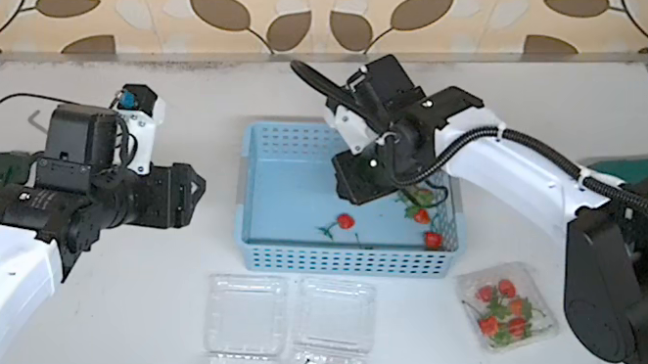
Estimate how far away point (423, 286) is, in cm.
95.3
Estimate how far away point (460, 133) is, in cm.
67.3
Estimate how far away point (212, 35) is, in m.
1.241
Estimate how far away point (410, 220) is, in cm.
102.5
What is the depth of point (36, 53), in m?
1.280
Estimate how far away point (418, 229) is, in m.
1.013
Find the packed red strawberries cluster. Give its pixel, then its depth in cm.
(507, 320), 92.5 cm
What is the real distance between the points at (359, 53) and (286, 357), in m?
0.582
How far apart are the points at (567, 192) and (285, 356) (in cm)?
44.4
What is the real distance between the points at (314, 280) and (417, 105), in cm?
33.8
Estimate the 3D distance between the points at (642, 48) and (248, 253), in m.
0.816
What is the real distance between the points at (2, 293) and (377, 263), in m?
0.539
